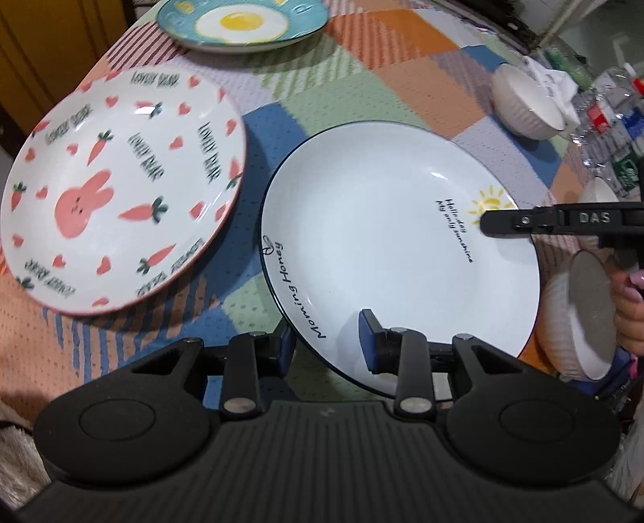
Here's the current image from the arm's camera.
greater camera distance (the point at (250, 92), the point at (570, 202)):
point at (570, 202)
the carrot-and-bunny plate seen at (120, 188) → the blue egg plate seen at (241, 24) length (cm):
23.9
nearest pick (the point at (109, 246), the blue egg plate seen at (241, 24)):
point at (109, 246)
lens-to-carrot-and-bunny plate seen at (120, 188) distance (cm):
17.1
the point at (568, 357)-to-point at (364, 36) depth gap (cm):
15.5
